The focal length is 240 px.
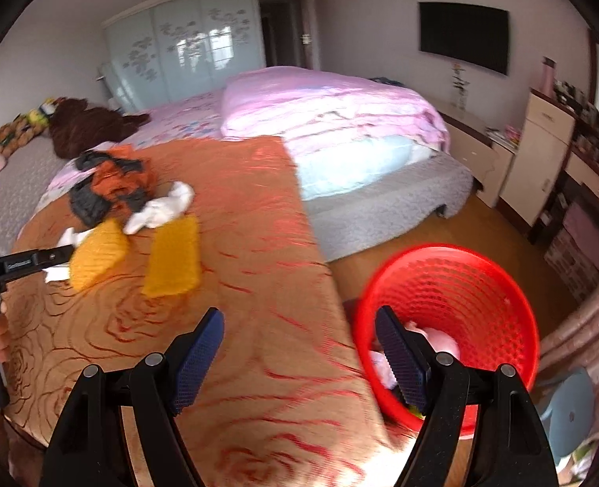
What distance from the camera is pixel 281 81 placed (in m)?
0.943

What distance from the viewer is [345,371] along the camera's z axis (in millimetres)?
122

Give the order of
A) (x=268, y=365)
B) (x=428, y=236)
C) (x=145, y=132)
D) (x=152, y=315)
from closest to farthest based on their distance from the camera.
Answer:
(x=268, y=365), (x=152, y=315), (x=428, y=236), (x=145, y=132)

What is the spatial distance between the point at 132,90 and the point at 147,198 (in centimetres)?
378.7

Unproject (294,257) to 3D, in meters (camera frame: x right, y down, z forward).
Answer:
(-0.003, 0.011, 0.185)

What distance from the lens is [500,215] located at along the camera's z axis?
106.9cm

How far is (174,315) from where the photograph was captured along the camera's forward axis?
0.152m

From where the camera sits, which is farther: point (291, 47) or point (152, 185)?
point (291, 47)

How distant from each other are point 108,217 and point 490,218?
5.135 feet

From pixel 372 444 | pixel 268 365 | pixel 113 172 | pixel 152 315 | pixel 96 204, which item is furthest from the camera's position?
pixel 96 204

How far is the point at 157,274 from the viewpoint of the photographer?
0.531 feet

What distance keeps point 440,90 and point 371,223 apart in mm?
1694

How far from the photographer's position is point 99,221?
0.766 feet

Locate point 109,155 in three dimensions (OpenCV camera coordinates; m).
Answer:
(-0.194, -0.092, 0.179)

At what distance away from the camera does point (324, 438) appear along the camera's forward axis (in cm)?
9.5

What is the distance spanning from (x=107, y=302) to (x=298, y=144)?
66.7 cm

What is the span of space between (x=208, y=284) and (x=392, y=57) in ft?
9.212

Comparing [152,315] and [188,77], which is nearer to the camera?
[152,315]

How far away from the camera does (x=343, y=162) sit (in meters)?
0.761

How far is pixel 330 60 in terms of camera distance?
3.022 meters

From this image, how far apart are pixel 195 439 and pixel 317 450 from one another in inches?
2.66

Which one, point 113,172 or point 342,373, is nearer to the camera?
point 342,373

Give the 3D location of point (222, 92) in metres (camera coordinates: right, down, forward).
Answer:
(-0.622, -1.222, 1.624)
